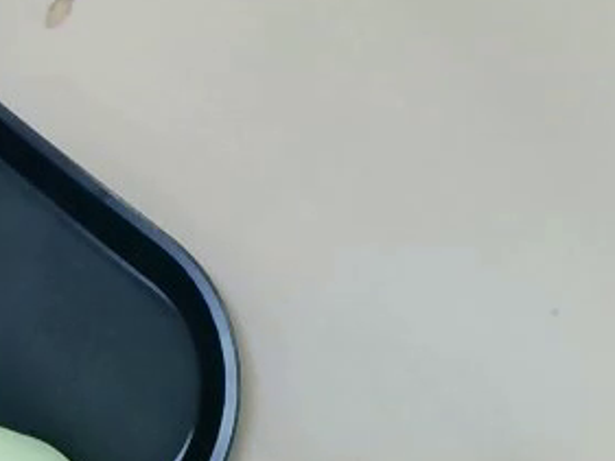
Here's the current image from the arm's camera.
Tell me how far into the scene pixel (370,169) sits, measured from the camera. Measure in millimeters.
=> 268 mm
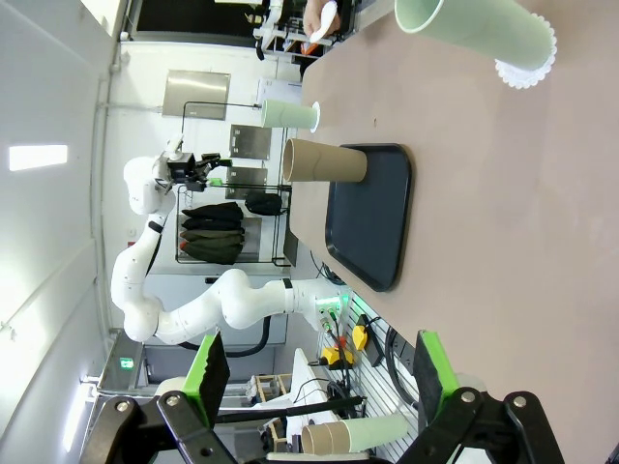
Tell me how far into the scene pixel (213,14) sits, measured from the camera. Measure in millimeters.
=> 3743 mm
